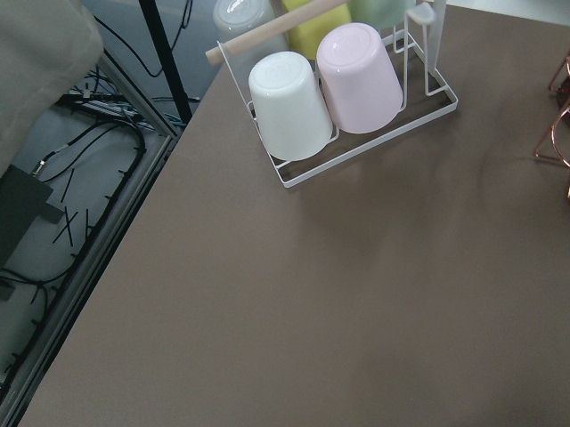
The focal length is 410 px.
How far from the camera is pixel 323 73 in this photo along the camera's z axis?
0.36 m

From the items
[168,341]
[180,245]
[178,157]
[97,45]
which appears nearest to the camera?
[168,341]

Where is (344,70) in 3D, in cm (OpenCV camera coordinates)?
(5.0, -12.3, 35.1)

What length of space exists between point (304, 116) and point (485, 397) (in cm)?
30.8

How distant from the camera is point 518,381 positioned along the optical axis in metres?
0.38

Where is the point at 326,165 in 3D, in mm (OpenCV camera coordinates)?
(49, -59, 490)

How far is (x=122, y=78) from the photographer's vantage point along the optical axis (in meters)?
1.19

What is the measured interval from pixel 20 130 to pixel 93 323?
0.70 metres

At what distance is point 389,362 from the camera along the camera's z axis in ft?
1.34

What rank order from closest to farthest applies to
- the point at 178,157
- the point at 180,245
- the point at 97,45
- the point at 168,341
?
the point at 168,341 → the point at 180,245 → the point at 178,157 → the point at 97,45

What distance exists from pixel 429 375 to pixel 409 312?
0.06 metres

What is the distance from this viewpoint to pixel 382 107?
0.39 metres

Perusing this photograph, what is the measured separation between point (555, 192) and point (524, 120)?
92 mm

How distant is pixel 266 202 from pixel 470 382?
284 mm

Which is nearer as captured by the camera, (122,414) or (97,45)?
(122,414)

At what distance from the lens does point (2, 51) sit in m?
0.85

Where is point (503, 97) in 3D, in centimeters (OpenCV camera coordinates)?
(25.6, -13.9, 48.4)

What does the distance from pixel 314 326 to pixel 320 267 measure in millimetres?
63

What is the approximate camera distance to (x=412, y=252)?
44.2cm

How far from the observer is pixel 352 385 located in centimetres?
40.8

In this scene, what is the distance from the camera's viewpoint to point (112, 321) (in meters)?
0.48

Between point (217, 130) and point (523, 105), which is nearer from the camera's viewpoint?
point (523, 105)
